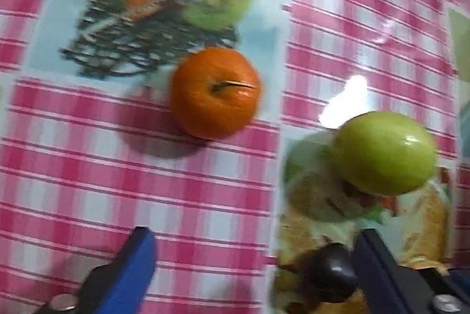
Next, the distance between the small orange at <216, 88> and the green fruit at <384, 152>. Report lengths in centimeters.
7.3 cm
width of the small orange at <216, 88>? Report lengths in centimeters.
3.5 cm
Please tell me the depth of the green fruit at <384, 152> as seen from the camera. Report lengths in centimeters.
13.8 cm
